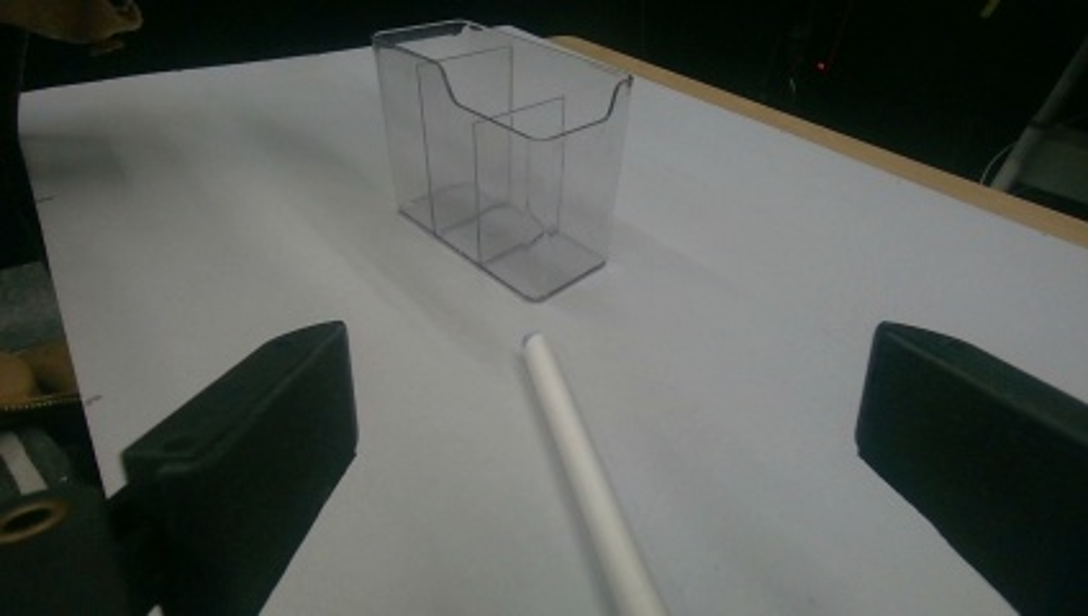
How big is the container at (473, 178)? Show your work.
Actual size ≈ 12.3 cm
Opposite edges: (474, 262), (507, 33)
Apparent size = √((507 − 474)² + (262 − 33)²) = 231 px
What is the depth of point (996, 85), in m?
1.45
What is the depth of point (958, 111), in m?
1.55
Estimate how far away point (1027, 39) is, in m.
1.37
